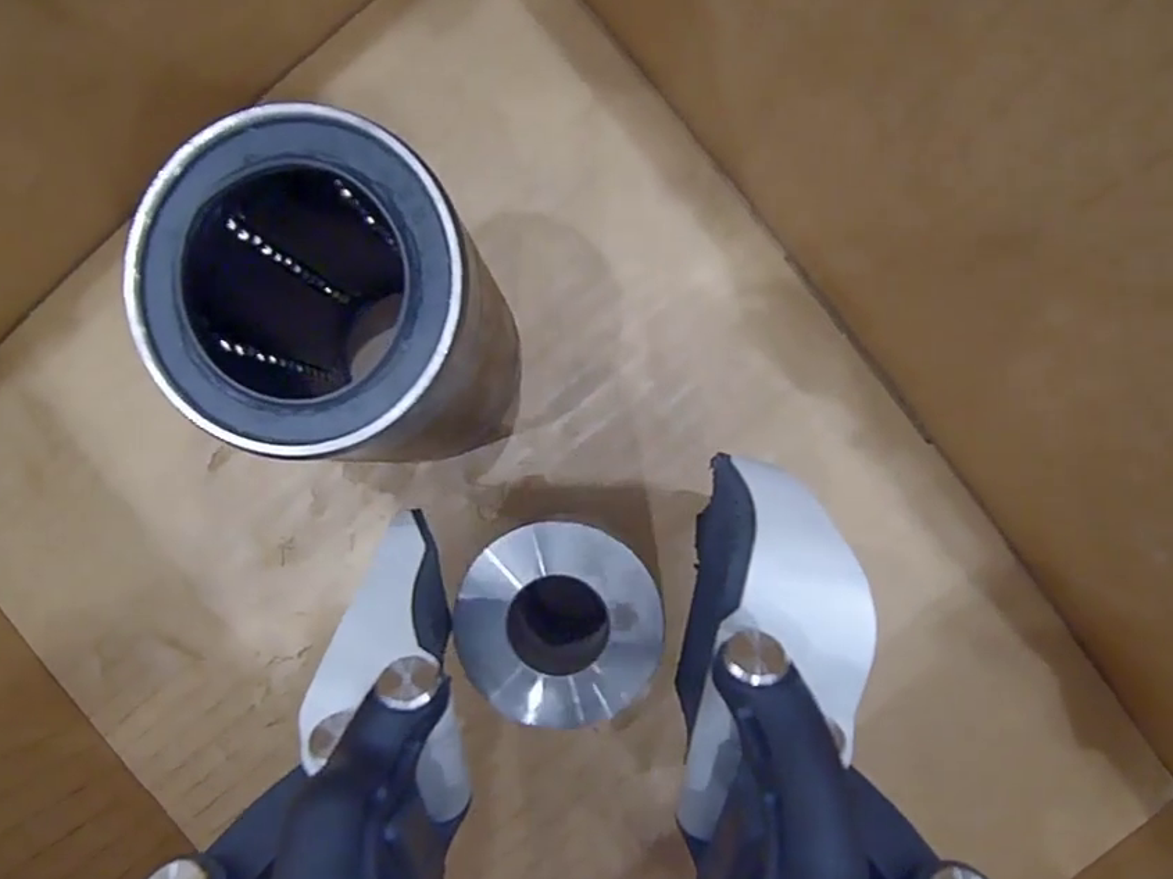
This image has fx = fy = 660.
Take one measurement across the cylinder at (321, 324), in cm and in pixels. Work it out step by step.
Real span ≈ 4.9 cm
Endpoints: (321, 106), (321, 456)
Span in the image = 456 - 106 = 350 px
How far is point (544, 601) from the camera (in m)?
0.12
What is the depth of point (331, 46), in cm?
15.8
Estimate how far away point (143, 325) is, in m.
0.09
